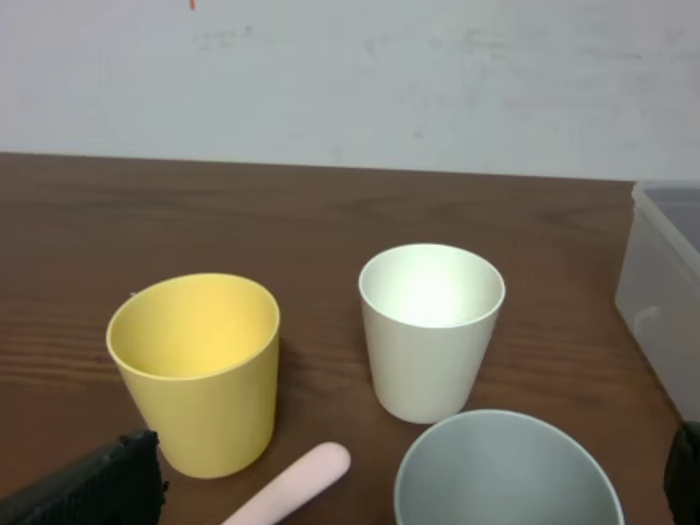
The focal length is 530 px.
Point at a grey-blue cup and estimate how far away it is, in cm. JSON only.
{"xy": [503, 496], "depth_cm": 22.1}
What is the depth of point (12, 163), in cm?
57.0
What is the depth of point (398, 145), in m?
0.58
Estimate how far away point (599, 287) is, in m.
0.43
